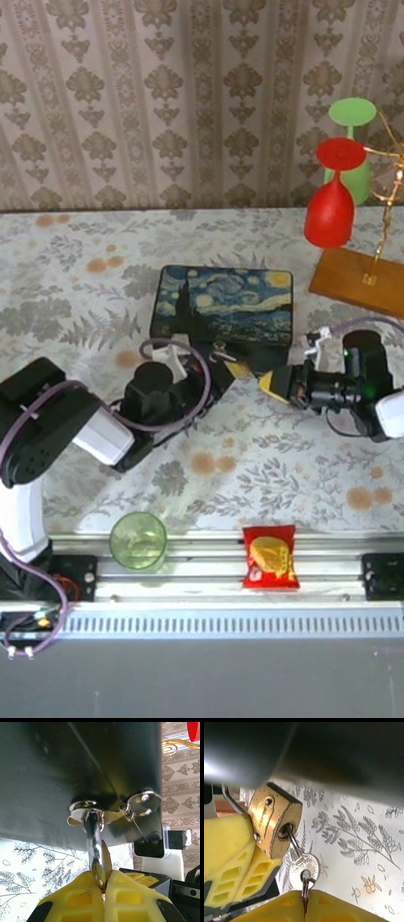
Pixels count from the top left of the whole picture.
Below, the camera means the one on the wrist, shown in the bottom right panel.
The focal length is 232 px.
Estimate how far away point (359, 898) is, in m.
0.15
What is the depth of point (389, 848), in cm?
13.2
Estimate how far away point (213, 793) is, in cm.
19.6
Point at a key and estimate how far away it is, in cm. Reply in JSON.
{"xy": [303, 866], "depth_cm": 10.3}
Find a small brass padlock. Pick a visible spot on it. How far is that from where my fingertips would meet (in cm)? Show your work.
Where the fingertips would meet: at (304, 902), depth ≈ 9.3 cm
Small brass padlock: at (271, 816), depth ≈ 10.5 cm
Forward = object depth - fingertip depth = 10.5 - 9.3 = 1.2 cm
Right of the fingertips ≈ -1.5 cm
Down from the fingertips ≈ -3.5 cm
Total distance = √(forward² + right² + down²) = √(1.2² + (-1.5)² + (-3.5)²) = 4.0 cm
